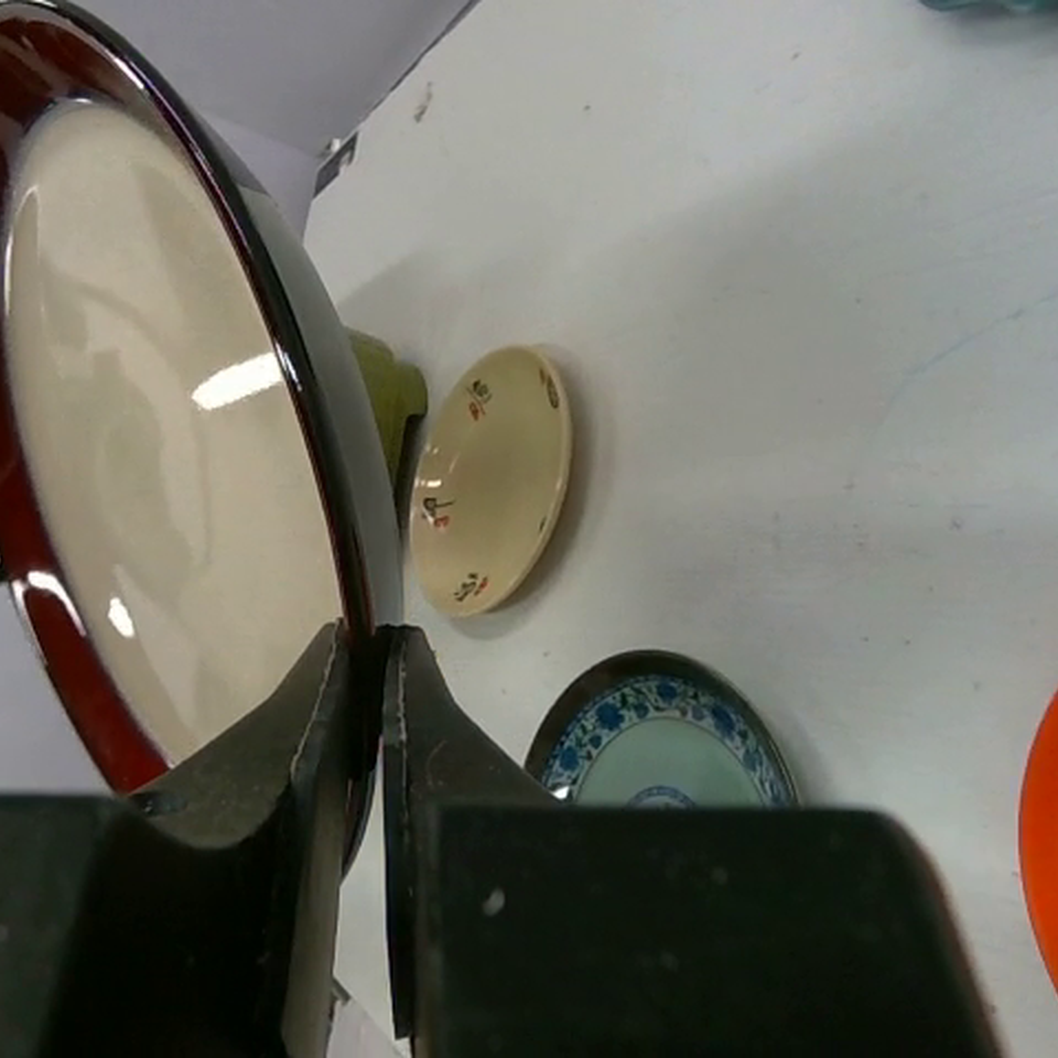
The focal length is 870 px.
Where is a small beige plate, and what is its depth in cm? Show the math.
Position in the image: (494, 463)
Edge pixels: (456, 617), (524, 347)
Size in pixels = sqrt((524 - 456)^2 + (617 - 347)^2) = 278 px
Real size: about 15.0 cm
Depth = focal length * real size / size in pixels = 870 * 15.0 / 278 = 46.9 cm
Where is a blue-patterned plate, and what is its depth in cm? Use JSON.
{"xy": [646, 728], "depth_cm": 34.4}
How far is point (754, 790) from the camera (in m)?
0.293
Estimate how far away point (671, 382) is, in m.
0.378
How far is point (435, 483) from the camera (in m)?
0.531
